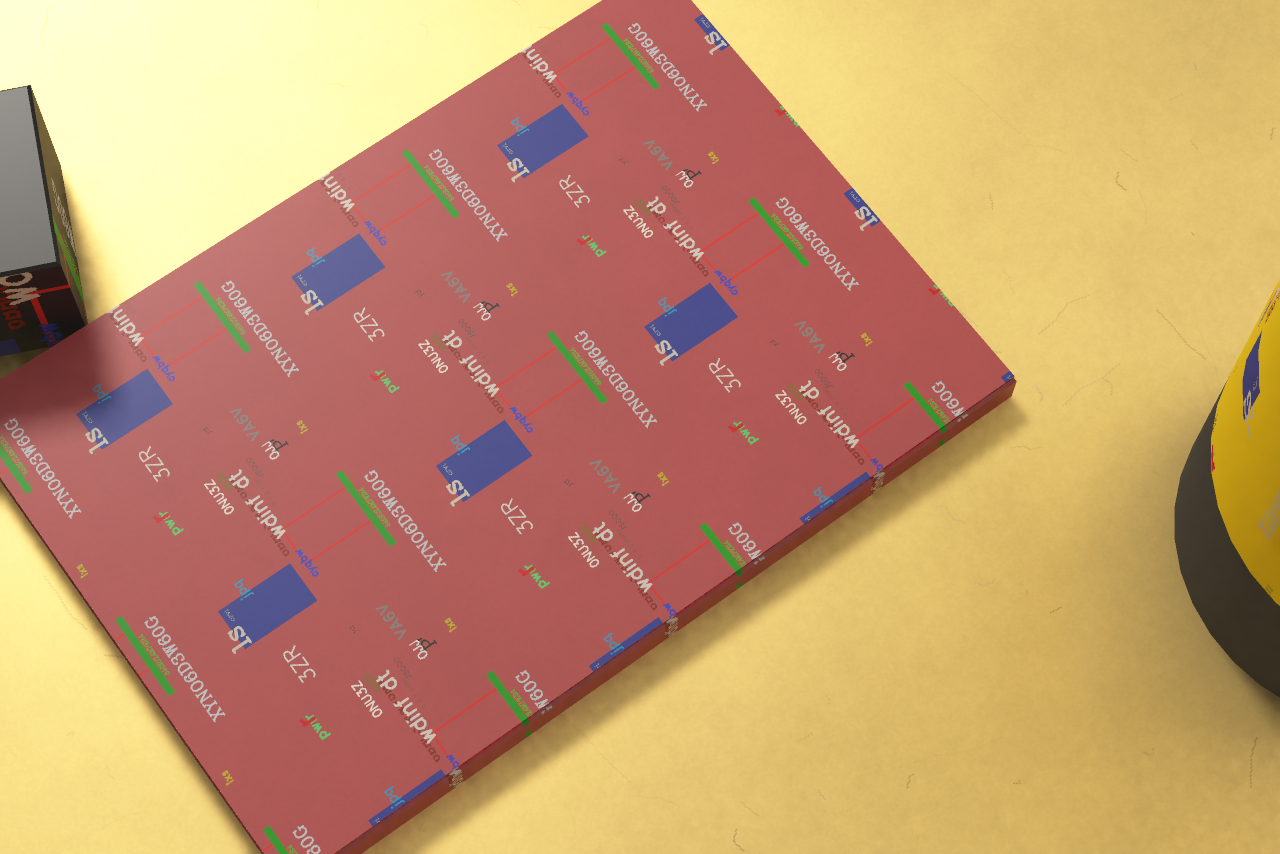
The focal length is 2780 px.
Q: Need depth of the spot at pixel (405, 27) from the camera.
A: ~65.8 cm
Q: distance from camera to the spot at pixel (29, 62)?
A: ~65.3 cm
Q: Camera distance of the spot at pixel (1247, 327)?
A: ~63.1 cm
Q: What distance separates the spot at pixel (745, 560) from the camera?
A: ~59.8 cm
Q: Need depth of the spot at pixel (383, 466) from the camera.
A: ~60.5 cm
